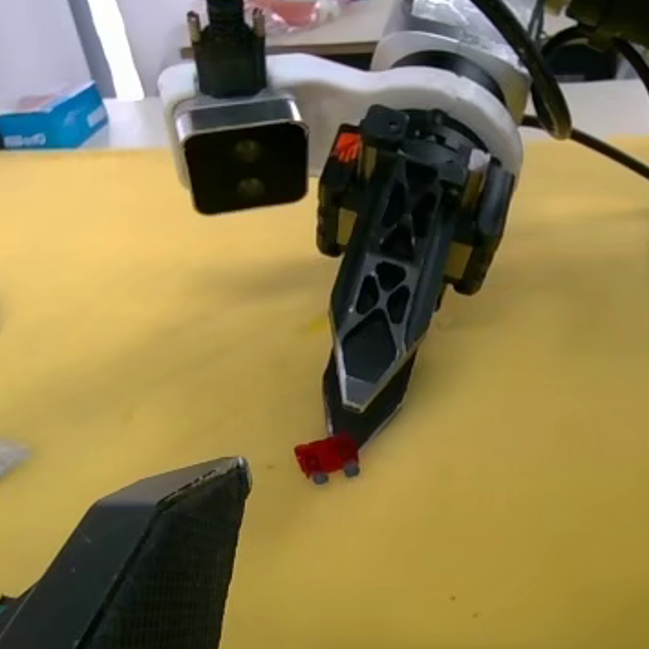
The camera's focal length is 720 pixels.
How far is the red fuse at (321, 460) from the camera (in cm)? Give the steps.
Real size ≈ 1.8 cm
Endpoints: (299, 465), (358, 452)
Apparent size = √((358 − 299)² + (465 − 452)²) = 60 px
Depth = focal length × real size / apparent size = 720 × 1.8 / 60 = 21.6 cm
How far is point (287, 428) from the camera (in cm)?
24.3
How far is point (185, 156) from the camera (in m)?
0.238
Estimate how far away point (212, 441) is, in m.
0.241
